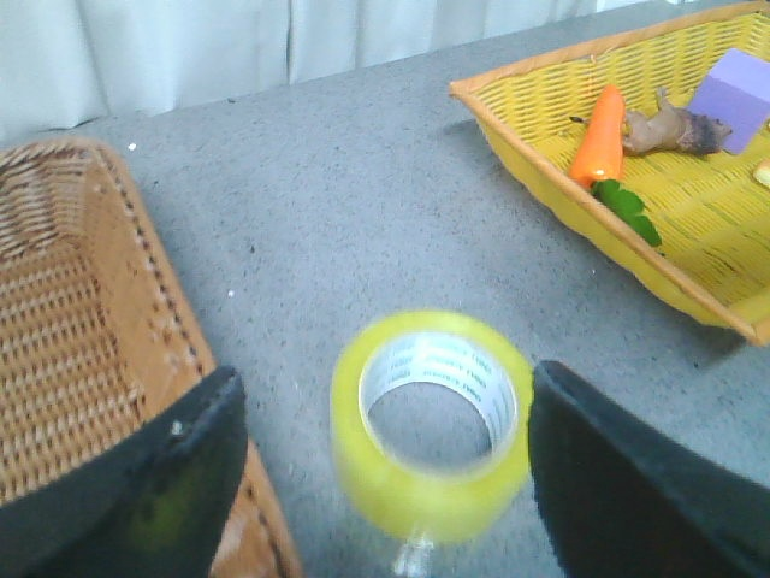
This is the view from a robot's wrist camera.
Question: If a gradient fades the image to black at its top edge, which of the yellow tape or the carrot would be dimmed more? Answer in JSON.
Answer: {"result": "the carrot"}

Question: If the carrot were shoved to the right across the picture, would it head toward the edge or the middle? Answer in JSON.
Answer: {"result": "the edge"}

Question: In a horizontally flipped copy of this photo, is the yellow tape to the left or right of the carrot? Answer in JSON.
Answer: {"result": "right"}

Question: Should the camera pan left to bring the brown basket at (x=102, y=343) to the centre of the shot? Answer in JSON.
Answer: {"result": "yes"}

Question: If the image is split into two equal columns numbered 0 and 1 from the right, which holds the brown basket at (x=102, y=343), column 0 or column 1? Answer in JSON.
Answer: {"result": "column 1"}

